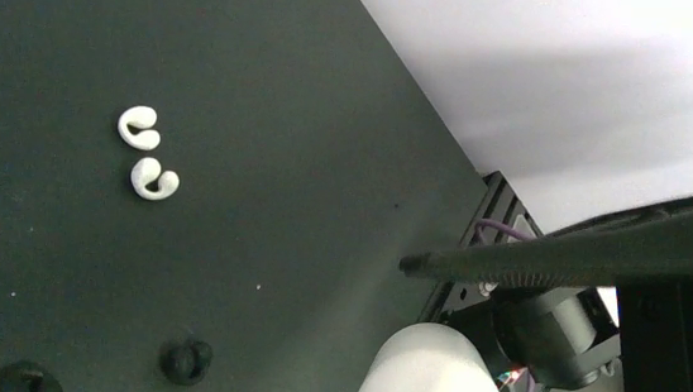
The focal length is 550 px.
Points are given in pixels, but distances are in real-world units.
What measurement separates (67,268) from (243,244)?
111mm

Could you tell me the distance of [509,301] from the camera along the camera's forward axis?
409 mm

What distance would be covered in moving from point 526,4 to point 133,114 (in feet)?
1.46

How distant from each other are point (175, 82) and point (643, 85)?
49.5cm

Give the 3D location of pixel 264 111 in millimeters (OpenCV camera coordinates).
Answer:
(-64, -69, 456)

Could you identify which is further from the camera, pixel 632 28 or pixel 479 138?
pixel 479 138

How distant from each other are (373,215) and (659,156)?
0.38 meters

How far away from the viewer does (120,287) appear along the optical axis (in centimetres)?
32.0

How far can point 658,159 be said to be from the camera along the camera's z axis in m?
0.62

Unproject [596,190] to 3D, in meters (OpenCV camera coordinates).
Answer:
(0.322, -0.006, 0.674)

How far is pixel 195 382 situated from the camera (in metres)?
0.32

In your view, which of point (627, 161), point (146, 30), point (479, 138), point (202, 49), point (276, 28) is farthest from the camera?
point (479, 138)

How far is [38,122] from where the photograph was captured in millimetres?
325

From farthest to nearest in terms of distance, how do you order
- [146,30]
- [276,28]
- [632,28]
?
[632,28] → [276,28] → [146,30]

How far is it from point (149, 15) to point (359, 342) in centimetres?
28.5

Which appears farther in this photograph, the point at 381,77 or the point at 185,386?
the point at 381,77

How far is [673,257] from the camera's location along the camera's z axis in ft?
0.33

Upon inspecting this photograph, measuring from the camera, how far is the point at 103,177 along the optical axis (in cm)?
33.8

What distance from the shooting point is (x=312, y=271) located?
422 millimetres

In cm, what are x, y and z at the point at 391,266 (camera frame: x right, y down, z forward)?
(4.1, 6.2, 48.9)

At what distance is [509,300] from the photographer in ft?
1.34

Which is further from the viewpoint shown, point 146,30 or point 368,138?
point 368,138

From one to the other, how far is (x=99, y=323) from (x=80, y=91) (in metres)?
0.14
